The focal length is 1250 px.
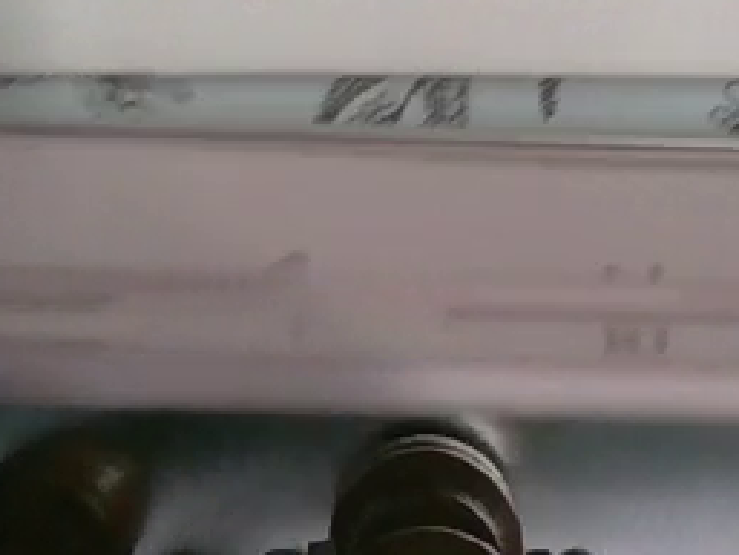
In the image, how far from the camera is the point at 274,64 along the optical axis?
0.125 metres

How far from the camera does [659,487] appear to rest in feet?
0.426

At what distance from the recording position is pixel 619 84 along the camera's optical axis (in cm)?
12.6

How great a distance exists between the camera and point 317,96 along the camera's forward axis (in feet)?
0.420

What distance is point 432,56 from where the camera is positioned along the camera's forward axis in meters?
0.125

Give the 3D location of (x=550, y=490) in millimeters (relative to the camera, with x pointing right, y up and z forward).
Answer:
(19, -21, 129)

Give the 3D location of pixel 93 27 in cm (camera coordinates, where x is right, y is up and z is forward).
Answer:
(-2.8, 2.5, 12.5)

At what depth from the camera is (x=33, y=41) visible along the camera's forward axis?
0.126 meters

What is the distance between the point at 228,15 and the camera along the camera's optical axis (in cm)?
12.5

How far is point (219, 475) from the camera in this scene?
132mm

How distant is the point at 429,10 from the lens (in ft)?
0.406
